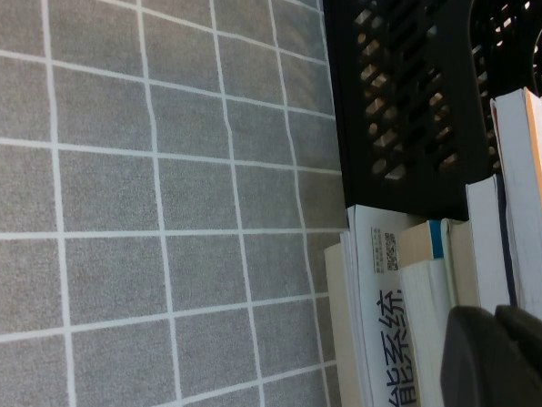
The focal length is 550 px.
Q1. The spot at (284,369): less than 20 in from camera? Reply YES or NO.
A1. YES

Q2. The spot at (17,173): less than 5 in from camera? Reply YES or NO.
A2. NO

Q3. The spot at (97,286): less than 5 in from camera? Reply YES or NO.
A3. NO

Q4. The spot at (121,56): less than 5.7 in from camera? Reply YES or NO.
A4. NO

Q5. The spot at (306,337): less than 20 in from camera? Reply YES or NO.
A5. YES

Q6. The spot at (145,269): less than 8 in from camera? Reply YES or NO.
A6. NO

